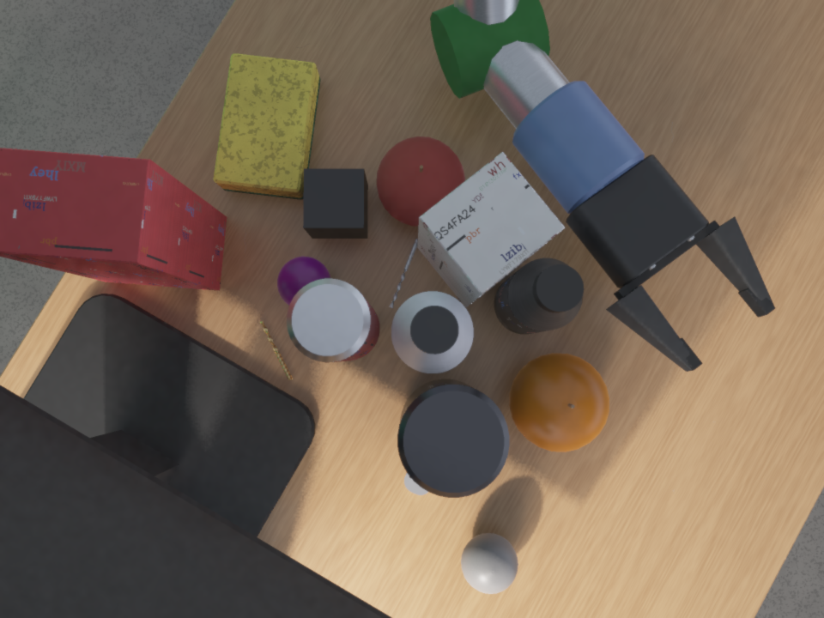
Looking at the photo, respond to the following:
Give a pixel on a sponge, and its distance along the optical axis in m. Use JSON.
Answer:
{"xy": [267, 126], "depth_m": 0.527}

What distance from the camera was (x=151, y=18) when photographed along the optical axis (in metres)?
1.277

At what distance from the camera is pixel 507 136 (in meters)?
0.556

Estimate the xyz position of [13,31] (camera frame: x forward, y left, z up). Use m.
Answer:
(1.275, 0.773, 0.538)

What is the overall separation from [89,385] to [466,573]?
0.333 metres

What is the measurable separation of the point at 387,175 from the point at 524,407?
201 mm

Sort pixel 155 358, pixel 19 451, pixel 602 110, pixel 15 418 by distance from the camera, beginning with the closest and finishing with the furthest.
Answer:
pixel 19 451
pixel 15 418
pixel 602 110
pixel 155 358

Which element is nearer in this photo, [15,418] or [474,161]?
[15,418]

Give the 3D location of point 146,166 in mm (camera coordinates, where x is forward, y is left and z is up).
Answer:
(387, 156, 84)

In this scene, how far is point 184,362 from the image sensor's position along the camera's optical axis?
0.532 m

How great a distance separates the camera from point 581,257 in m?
0.549

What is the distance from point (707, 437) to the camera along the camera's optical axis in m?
0.538

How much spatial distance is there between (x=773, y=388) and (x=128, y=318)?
1.744ft

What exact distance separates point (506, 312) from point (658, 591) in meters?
0.263

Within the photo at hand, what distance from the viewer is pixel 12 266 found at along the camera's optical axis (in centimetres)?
124.3

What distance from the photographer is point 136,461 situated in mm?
482

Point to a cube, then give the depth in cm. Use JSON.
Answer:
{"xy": [336, 202], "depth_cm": 50.5}

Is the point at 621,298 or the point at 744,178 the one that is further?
the point at 744,178

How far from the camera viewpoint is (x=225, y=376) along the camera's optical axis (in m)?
0.531
